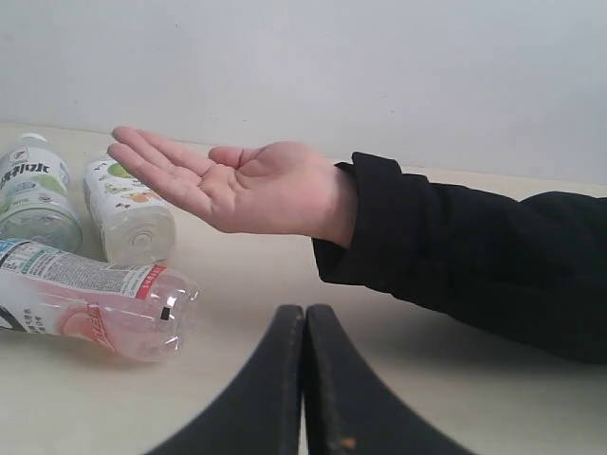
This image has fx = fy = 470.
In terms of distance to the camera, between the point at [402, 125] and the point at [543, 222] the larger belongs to the point at [402, 125].
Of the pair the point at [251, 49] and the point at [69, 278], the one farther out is the point at [251, 49].
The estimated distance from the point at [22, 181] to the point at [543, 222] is 15.7 in.
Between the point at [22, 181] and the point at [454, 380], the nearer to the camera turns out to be the point at [454, 380].
